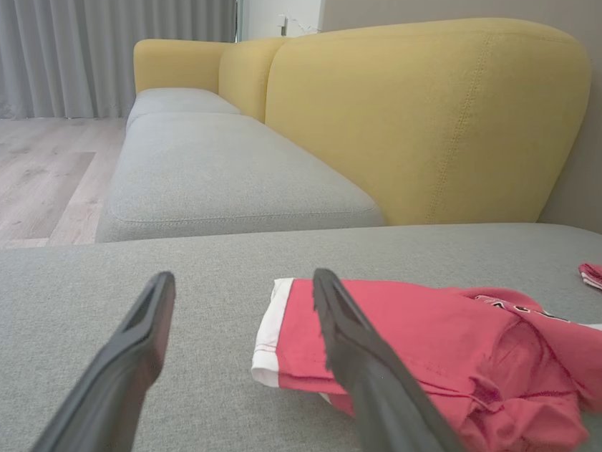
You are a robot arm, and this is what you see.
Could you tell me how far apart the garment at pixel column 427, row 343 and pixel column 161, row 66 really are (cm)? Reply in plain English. roughly 289.2 cm
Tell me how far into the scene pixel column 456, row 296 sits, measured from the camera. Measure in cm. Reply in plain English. Pixel column 456, row 296 sits about 26.8 cm away.
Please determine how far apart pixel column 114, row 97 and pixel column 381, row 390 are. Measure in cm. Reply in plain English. 391.8 cm or so.
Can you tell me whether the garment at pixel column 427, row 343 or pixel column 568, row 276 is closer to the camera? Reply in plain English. the garment at pixel column 427, row 343
